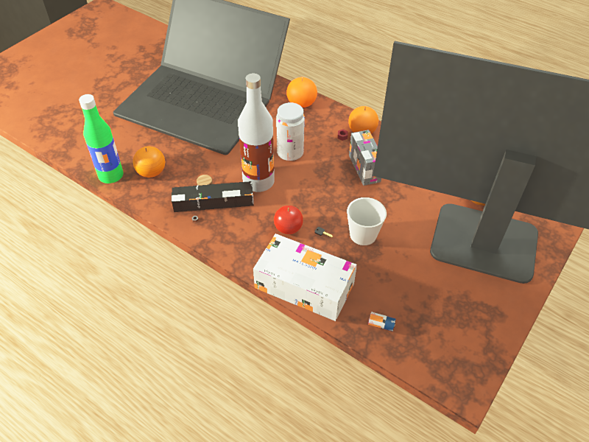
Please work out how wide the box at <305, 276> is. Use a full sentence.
Measured across, the box at <305, 276> comes to 0.12 m.
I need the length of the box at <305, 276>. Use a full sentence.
The estimated length of the box at <305, 276> is 0.19 m.
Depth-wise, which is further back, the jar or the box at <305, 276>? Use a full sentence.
Looking at the jar and the box at <305, 276>, the one further back is the jar.
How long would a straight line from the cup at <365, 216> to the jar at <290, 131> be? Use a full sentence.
The actual distance between the cup at <365, 216> and the jar at <290, 131> is close to 0.27 m.
